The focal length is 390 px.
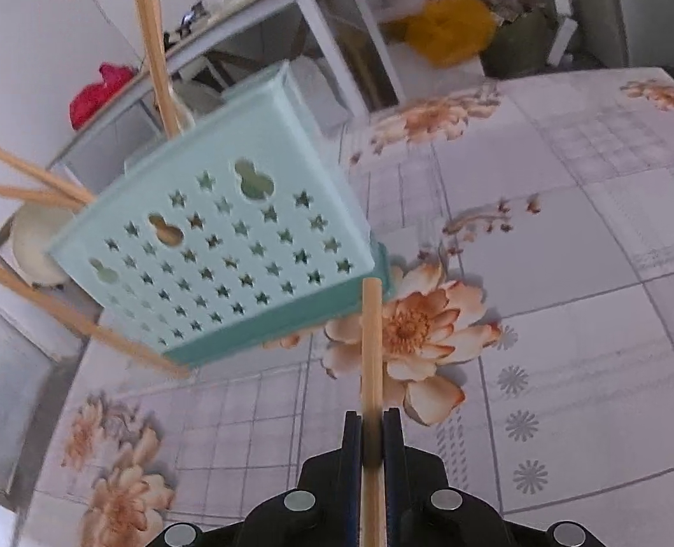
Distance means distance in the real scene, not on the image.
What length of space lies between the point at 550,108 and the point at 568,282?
233mm

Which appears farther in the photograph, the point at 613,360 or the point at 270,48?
the point at 270,48

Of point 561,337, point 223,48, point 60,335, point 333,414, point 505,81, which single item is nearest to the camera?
point 561,337

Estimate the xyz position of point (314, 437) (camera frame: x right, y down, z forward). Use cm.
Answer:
(-1.3, 8.5, 19.0)

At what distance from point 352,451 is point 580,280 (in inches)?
6.35

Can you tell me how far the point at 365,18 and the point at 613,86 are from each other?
3.755ft

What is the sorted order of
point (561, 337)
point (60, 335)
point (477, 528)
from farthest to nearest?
point (60, 335), point (561, 337), point (477, 528)

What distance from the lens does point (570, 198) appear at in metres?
0.23

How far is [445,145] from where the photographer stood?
0.34 m

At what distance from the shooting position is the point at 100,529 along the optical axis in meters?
0.21

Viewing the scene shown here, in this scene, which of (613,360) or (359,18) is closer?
(613,360)

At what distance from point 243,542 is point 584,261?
0.21 meters

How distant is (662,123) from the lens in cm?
23.9

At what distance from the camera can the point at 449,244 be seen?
246 mm

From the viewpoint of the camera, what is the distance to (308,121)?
185 mm

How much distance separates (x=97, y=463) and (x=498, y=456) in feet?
1.01

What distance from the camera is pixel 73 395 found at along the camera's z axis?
14.08 inches

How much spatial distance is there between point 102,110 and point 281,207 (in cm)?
117.5

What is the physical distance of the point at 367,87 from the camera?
58.45 inches

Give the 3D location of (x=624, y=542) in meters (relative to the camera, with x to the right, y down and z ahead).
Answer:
(0.106, 0.097, 0.089)

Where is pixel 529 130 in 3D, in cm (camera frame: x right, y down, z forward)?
(16.7, -13.5, 30.5)

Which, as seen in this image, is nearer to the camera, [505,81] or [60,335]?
[505,81]

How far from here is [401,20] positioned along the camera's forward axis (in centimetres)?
145.0
